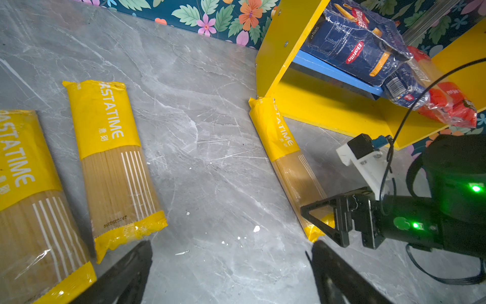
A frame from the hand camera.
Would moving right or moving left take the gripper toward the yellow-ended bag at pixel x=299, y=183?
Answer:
Right
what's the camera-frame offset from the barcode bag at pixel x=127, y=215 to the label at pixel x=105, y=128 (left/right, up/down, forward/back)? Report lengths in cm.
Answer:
6.1 centimetres to the left, 11.1 centimetres up, 4.3 centimetres forward
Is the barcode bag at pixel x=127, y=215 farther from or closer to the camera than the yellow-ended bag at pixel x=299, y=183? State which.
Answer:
Closer
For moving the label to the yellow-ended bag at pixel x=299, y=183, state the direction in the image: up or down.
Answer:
Down
